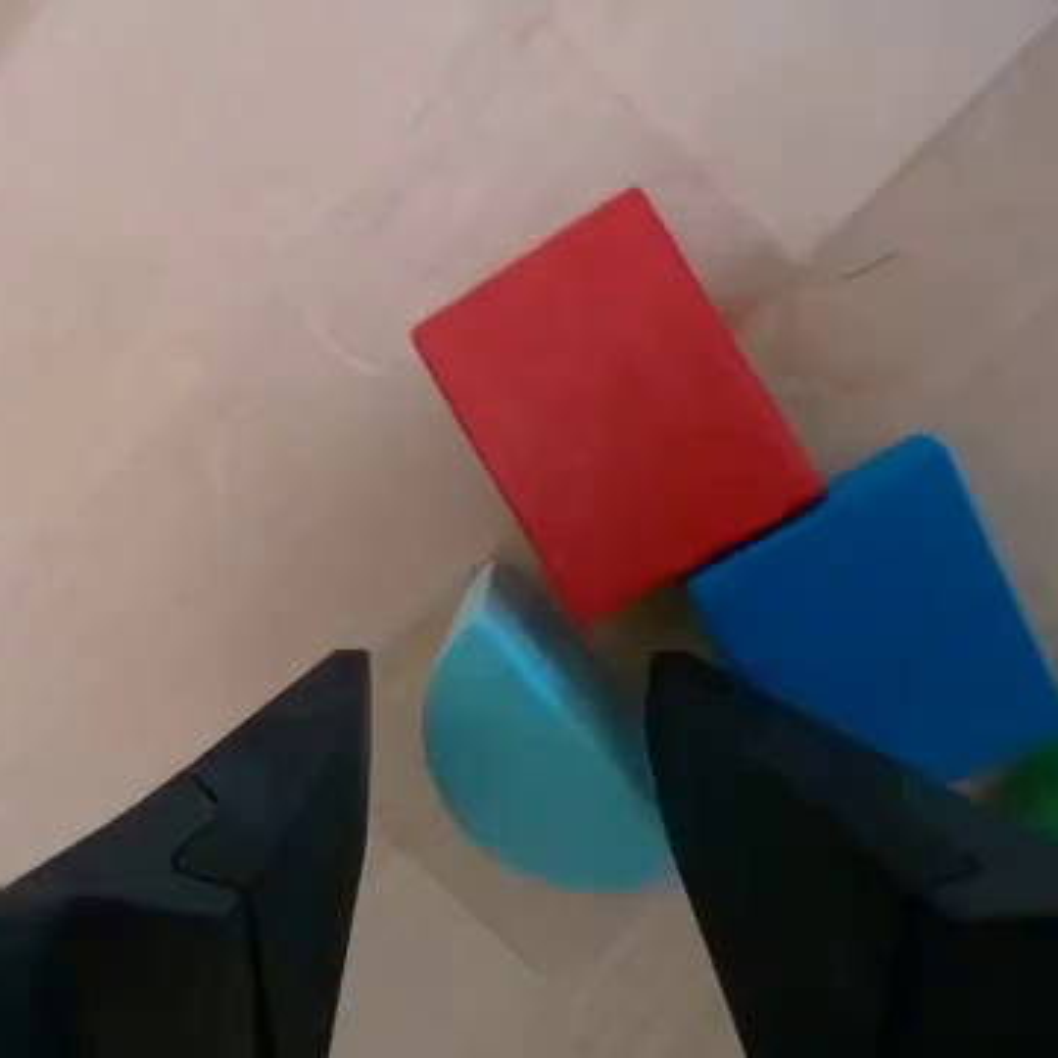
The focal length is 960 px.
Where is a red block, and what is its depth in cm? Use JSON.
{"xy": [624, 424], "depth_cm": 9.4}
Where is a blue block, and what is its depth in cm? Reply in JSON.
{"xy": [859, 612], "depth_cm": 9.7}
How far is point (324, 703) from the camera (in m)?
0.089
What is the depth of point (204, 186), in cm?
12.4
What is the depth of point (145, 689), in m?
0.139
